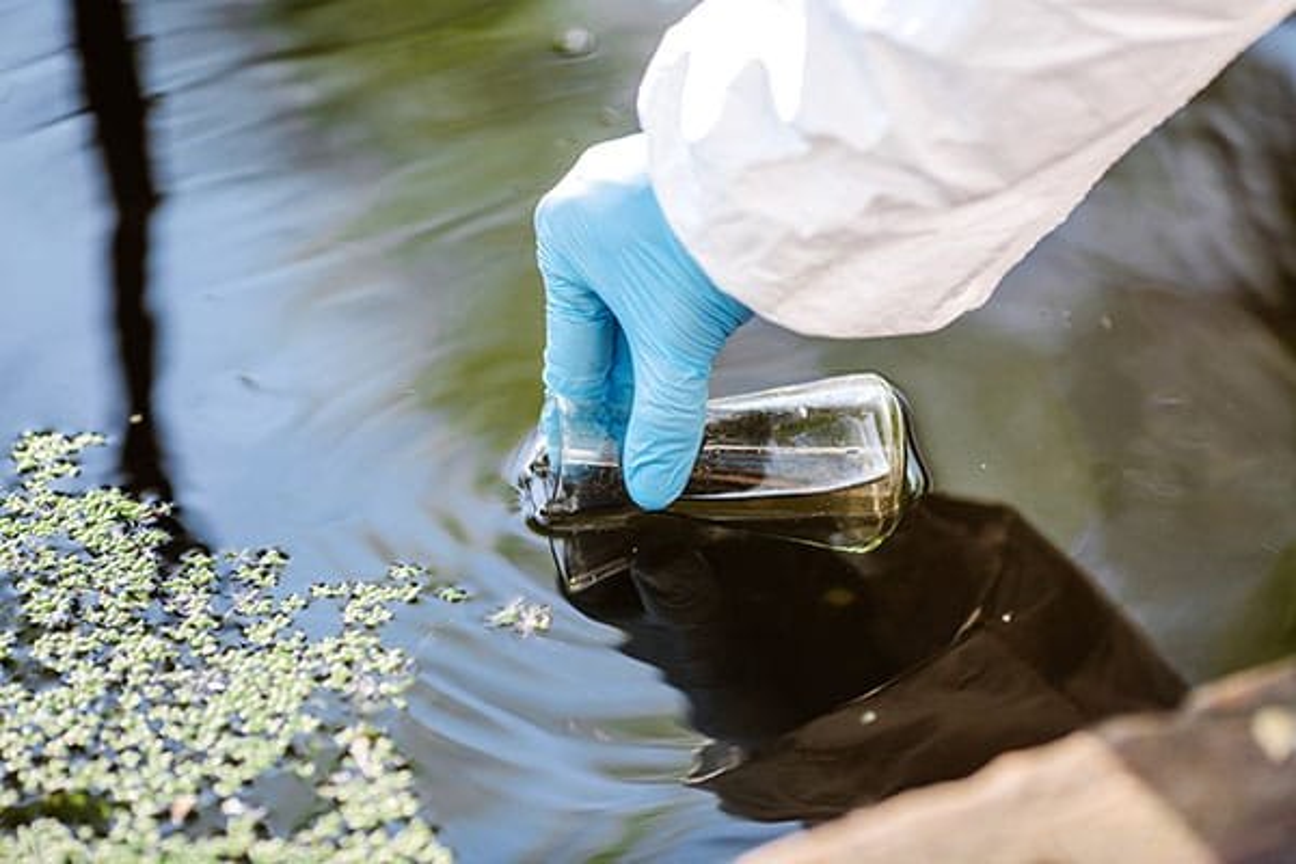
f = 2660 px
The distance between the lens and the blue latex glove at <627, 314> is 0.851 m.
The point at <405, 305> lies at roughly 0.962 m from the camera.
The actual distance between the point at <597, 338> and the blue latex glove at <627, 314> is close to 0.030 m.
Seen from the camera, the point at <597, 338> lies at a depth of 0.878 m.
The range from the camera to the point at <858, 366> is 0.942 m.
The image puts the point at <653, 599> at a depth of 0.868 m.
